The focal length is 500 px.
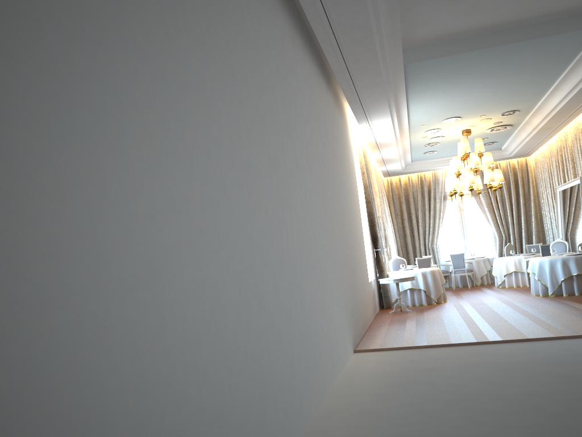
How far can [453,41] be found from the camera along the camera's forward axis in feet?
26.2

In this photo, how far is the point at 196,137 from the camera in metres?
2.75

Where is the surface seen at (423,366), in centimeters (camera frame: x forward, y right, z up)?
(599, 158, -175)

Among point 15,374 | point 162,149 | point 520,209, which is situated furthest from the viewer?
point 520,209

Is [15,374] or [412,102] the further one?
[412,102]

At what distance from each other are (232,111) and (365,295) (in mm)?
6939

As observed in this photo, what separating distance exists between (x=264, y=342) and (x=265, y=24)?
9.44 ft

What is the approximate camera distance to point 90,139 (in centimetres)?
182

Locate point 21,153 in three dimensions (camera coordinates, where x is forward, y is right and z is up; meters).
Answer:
(1.48, -0.79, 0.19)

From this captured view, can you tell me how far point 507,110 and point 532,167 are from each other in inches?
260

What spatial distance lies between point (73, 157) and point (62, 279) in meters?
0.42

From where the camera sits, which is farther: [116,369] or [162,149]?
[162,149]

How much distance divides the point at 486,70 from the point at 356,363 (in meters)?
5.67

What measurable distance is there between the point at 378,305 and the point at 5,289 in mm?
11172

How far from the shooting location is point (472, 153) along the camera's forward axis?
41.3ft

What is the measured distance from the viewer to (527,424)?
12.3 feet

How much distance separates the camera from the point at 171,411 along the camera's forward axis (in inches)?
83.5

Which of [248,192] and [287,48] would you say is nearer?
[248,192]

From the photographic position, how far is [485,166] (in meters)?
12.9

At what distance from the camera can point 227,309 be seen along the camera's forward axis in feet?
9.38

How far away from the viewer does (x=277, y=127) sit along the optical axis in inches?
180

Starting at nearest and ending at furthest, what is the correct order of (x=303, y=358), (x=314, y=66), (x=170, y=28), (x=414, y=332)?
(x=170, y=28) < (x=303, y=358) < (x=314, y=66) < (x=414, y=332)

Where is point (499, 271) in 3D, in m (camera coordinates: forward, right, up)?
(14.42, 5.96, -1.52)
